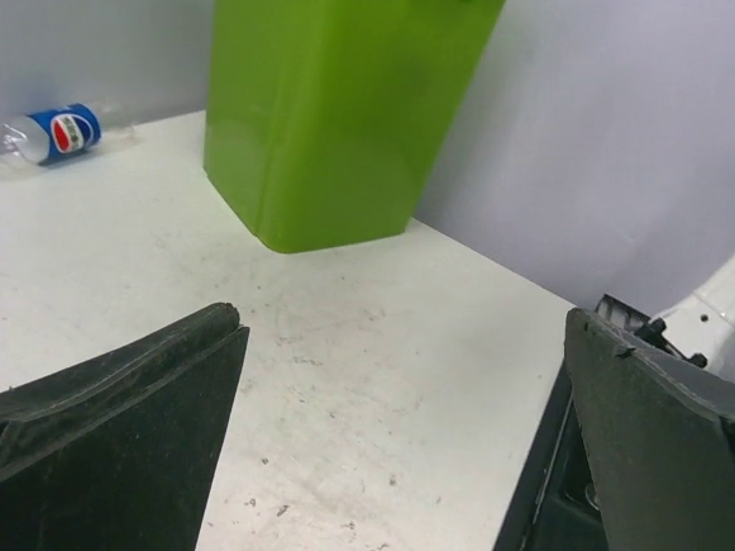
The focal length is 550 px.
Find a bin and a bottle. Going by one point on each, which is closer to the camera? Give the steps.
Bin: at (353, 22), depth ≈ 51.9 cm
Bottle: at (41, 138), depth ≈ 63.5 cm
Depths: 51.9 < 63.5
Closer: bin
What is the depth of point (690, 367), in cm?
9.8
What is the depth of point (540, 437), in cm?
56.5
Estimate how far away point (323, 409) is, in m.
0.504
